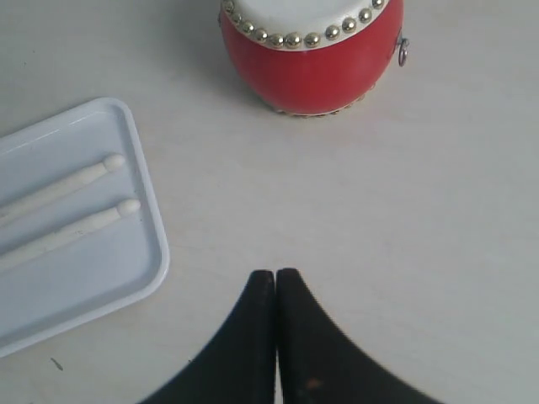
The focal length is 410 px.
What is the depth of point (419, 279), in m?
0.30
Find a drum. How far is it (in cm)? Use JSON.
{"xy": [312, 56], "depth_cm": 27.6}
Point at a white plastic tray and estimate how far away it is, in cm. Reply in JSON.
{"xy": [109, 269], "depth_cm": 34.0}
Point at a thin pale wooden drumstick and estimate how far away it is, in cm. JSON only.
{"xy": [81, 178], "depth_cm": 37.3}
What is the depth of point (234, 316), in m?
0.09
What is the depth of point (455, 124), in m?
0.34
